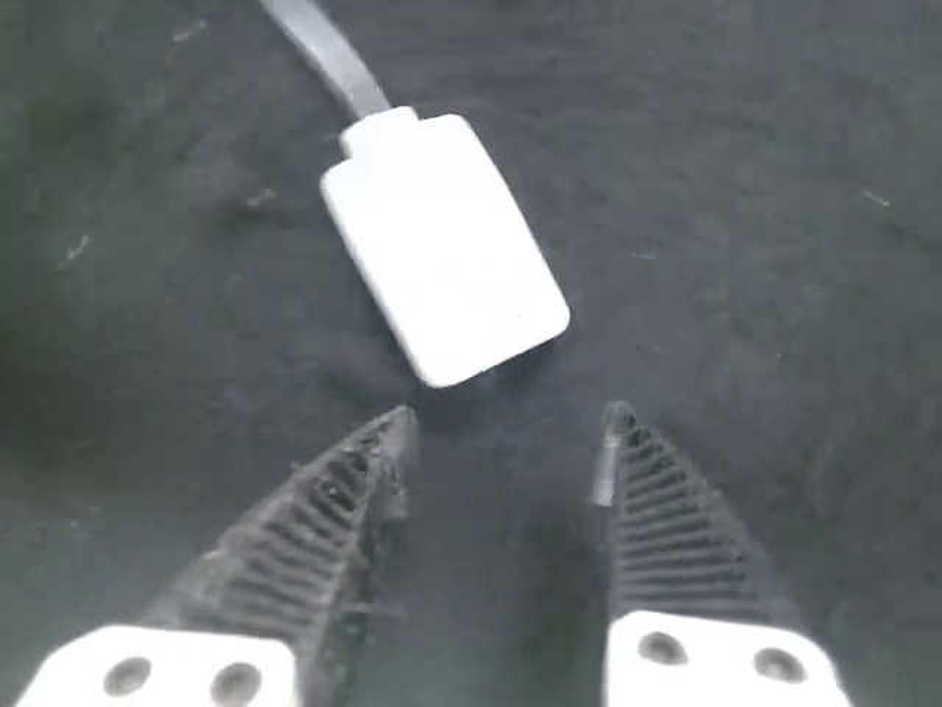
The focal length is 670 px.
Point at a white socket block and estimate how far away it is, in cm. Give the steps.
Location: (443, 243)
Edge pixels: (328, 208), (475, 134)
Size in pixels = √((475 - 328)² + (208 - 134)²) = 165 px
Physical size ≈ 3.5 cm
Depth = focal length · physical size / size in pixels = 670 · 3.5 / 165 = 14.2 cm
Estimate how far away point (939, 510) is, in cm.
15.4
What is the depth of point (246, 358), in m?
0.148
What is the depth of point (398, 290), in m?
0.138
